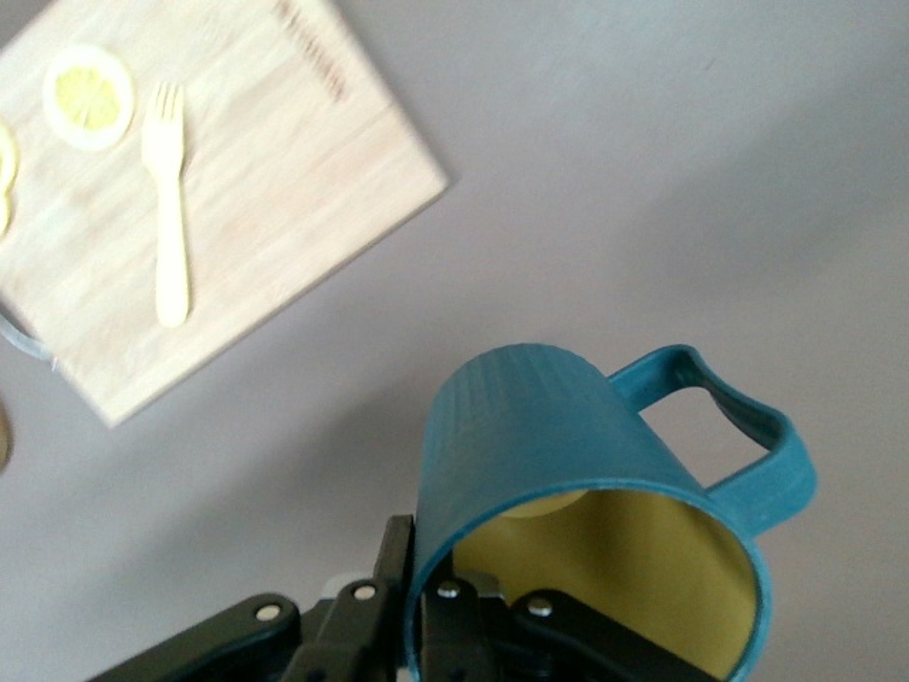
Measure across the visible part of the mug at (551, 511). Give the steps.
Actual span ~ 9.9 cm
Opposite edges: (418, 511), (795, 512)
Span in the image = sqrt((795 - 418)**2 + (512 - 511)**2) = 377 px
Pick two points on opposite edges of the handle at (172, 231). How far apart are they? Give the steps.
Actual span ~ 10.7 cm
Opposite edges: (172, 179), (172, 327)
Span in the image = 327 - 179 = 148 px
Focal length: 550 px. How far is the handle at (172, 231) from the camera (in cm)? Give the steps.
Depth = focal length * actual span / span in the image = 550 * 10.7 / 148 = 39.8 cm
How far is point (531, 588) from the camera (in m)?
0.197
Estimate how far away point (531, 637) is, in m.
0.104
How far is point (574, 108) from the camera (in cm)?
36.6
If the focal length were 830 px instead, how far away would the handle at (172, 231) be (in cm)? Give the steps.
Depth = focal length * actual span / span in the image = 830 * 10.7 / 148 = 60.0 cm
